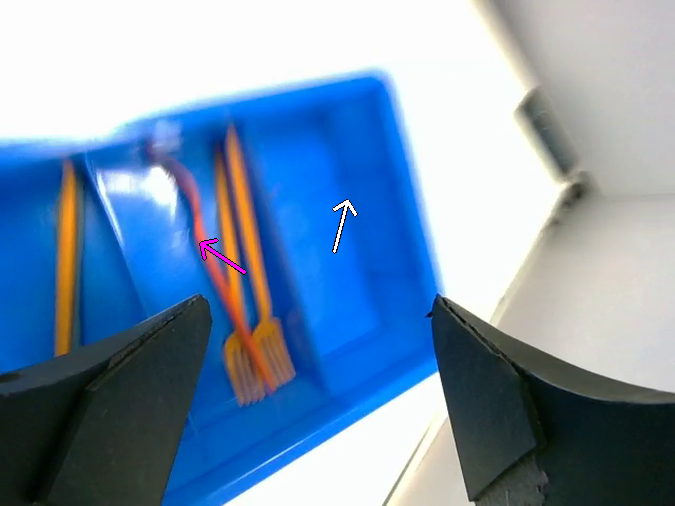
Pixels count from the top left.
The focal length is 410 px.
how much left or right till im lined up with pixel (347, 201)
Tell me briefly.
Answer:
Close to 1.3cm to the right.
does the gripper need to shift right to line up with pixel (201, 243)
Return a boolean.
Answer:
false
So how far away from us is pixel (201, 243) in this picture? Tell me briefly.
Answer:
Around 26.8cm.
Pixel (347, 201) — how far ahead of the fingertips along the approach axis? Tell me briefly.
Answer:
About 15.5cm.
